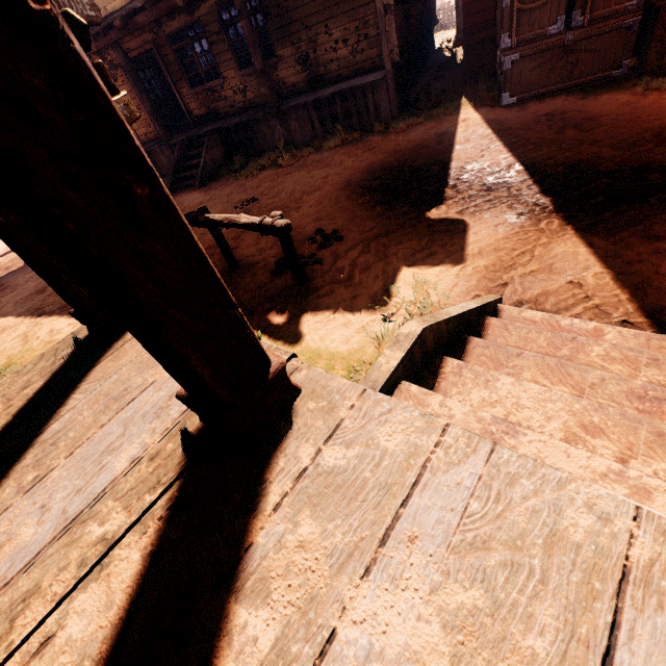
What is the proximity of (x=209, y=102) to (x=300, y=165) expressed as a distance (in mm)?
5712

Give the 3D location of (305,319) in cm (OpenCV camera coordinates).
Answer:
(-29, -14, 353)

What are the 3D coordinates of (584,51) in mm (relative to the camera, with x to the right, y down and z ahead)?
(4472, -5009, 5926)

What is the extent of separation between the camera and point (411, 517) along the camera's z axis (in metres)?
1.01

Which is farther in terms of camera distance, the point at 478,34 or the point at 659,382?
the point at 478,34

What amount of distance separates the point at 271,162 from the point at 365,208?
5.06m

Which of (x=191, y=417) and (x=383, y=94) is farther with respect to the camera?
(x=383, y=94)

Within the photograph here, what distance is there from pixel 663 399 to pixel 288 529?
1774 millimetres

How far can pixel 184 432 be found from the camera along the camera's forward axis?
1.53 m

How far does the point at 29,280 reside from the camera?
7.41 meters

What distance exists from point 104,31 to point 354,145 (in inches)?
279

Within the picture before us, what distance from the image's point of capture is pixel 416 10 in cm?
1091

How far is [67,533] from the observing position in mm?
1324

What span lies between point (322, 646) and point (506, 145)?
6.59 metres

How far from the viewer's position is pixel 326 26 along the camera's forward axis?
872cm

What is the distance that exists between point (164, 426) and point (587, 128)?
669 centimetres

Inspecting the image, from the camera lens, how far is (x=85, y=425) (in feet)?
5.78

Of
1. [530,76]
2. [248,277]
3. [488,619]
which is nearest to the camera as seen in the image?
[488,619]

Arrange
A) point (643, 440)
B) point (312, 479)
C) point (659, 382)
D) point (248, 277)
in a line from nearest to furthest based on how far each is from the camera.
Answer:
point (312, 479), point (643, 440), point (659, 382), point (248, 277)

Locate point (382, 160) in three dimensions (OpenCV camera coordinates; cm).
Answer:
(97, -337, 652)

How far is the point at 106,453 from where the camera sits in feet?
5.16

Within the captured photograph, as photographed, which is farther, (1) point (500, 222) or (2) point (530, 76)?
(2) point (530, 76)

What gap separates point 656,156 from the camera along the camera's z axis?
3.89 metres
